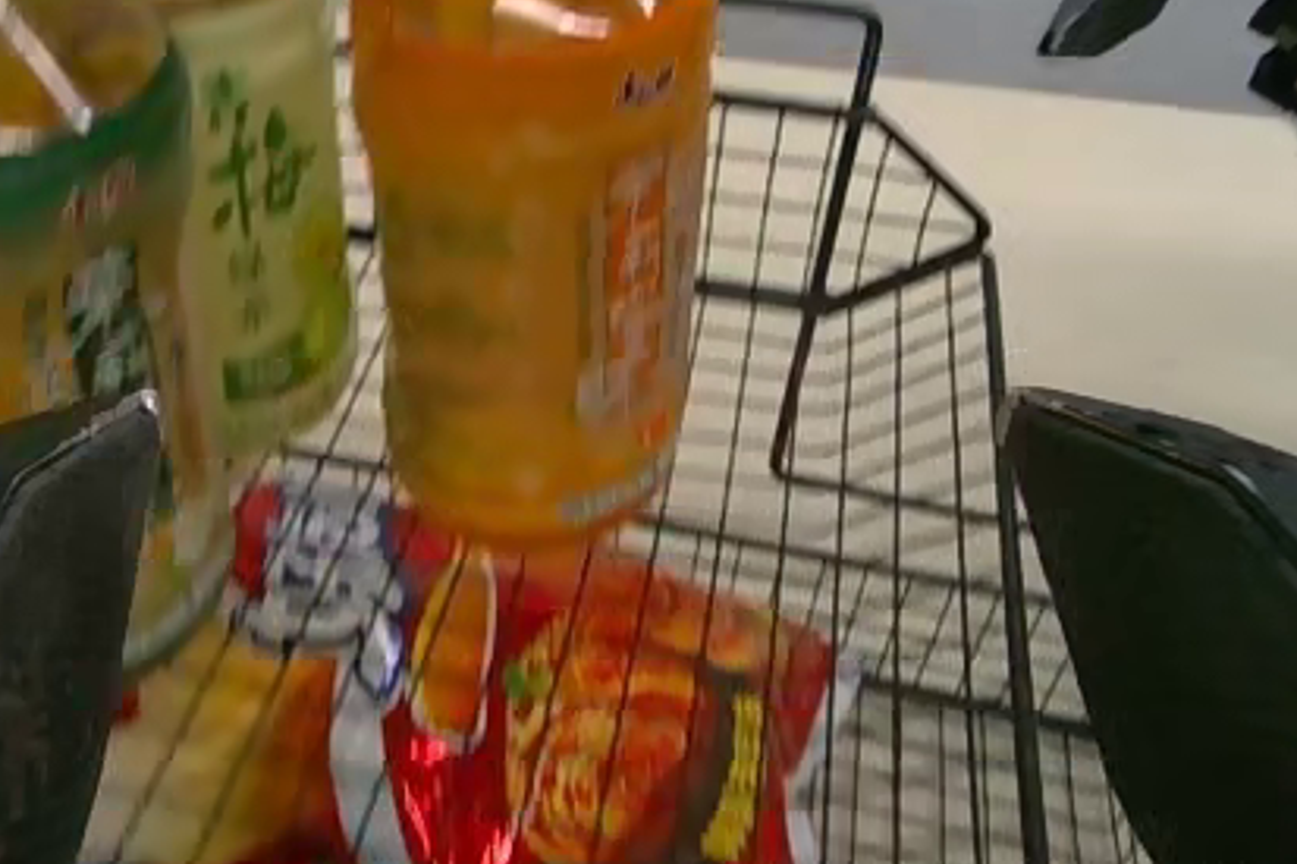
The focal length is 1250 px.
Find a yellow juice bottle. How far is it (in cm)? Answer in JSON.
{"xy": [532, 7], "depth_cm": 18.8}
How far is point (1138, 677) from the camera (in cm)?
8.2
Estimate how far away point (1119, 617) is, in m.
0.085
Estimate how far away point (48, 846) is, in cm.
7.4
